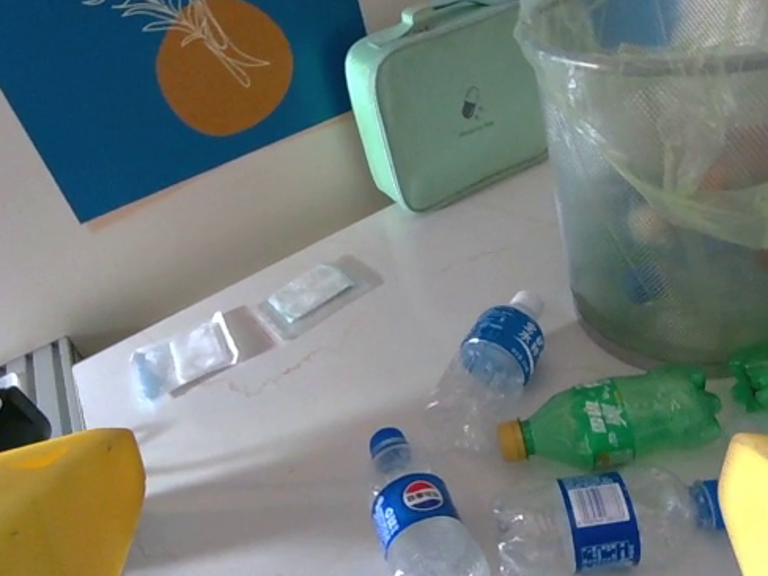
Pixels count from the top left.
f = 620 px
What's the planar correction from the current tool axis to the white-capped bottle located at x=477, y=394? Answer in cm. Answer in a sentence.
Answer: The alignment correction needed for the white-capped bottle located at x=477, y=394 in the tool frame is 3.9 centimetres right and 26.2 centimetres down.
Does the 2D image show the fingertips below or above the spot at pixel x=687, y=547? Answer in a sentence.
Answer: In the 2D image, the fingertips are above the spot at pixel x=687, y=547.
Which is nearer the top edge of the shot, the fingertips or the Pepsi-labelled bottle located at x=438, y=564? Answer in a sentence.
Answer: The fingertips are nearer the top of the shot than the Pepsi-labelled bottle located at x=438, y=564.
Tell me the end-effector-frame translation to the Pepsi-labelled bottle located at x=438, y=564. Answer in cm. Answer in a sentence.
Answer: Using the gripper's own axes, the move from the fingertips to the Pepsi-labelled bottle located at x=438, y=564 is 0.6 centimetres right, 27.7 centimetres down and 18.1 centimetres forward.
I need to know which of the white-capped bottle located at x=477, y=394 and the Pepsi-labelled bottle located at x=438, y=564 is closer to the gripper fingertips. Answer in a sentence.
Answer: Between the white-capped bottle located at x=477, y=394 and the Pepsi-labelled bottle located at x=438, y=564, the end effector is closest to the Pepsi-labelled bottle.
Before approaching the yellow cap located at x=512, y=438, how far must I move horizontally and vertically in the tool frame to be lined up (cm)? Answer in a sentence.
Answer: To center the yellow cap located at x=512, y=438 on the tool axis, the gripper moves 6.2 centimetres right and 26.4 centimetres down.
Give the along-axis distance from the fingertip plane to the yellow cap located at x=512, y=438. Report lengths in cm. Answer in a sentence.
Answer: Counting only the direction the gripper points, the yellow cap located at x=512, y=438 is ahead of the jaw tips by 27.5 centimetres.
